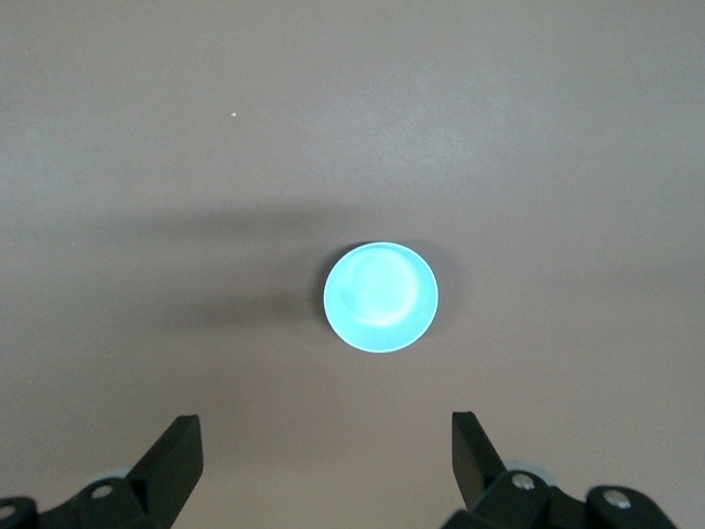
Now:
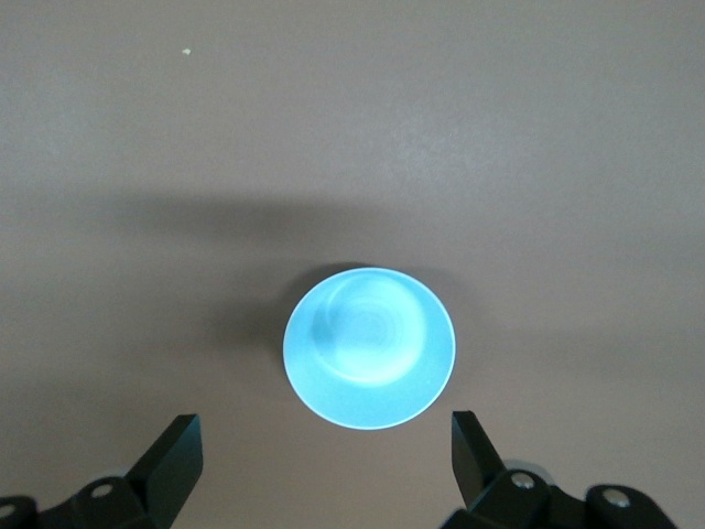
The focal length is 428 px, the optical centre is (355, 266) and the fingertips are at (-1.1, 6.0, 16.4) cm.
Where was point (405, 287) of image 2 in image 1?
[401, 254]
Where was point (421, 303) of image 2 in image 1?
[413, 265]
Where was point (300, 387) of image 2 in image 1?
[337, 328]
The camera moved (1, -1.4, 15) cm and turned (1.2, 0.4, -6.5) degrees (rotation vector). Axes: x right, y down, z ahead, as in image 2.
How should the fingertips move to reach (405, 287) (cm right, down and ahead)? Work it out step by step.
In image 1: (401, 254)
Lens distortion: small
With the camera's turn undone = (401, 254) rotated by (-1.2, -0.4, 6.5) degrees = (399, 268)
Disparity in y = 268 - 287 = -19 px
Pixels from centre = 268 - 266 = 2 px
Depth = (focal length * move down - pixels from centre * move ahead) / disparity = (428 * (-1.4) - 2 * 15) / (-19) = (-599.2 - 30) / (-19) = -629.2 / (-19) = 33.1 cm
Right of the camera = (x - centre x) * depth / focal length = (405 - 355) * 33.1 / 428 = 3.9 cm
Down from the camera = (y - centre y) * depth / focal length = (287 - 266) * 33.1 / 428 = 1.6 cm
Offset = (right, down, depth) - fingertips = (3.9, 1.6, 33.1) - (-1.1, 6.0, 16.4) = (5.0, -4.4, 16.7) cm
Would closing now pinch that exact spot? no
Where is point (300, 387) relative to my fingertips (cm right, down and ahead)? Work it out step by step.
In image 1: (337, 328)
Lens distortion: small
With the camera's turn undone = (337, 328) rotated by (-1.2, -0.4, 6.5) degrees = (327, 335)
Disparity in y = 335 - 387 = -52 px
Pixels from centre = 335 - 266 = 69 px
Depth = (focal length * move down - pixels from centre * move ahead) / disparity = (428 * (-1.4) - 69 * 15) / (-52) = (-599.2 - 1035) / (-52) = -1634.2 / (-52) = 31.4 cm
Right of the camera = (x - centre x) * depth / focal length = (300 - 355) * 31.4 / 428 = -4.0 cm
Down from the camera = (y - centre y) * depth / focal length = (387 - 266) * 31.4 / 428 = 8.9 cm
Offset = (right, down, depth) - fingertips = (-4.0, 8.9, 31.4) - (-1.1, 6.0, 16.4) = (-2.9, 2.9, 15.0) cm
Would closing now pinch that exact spot? no
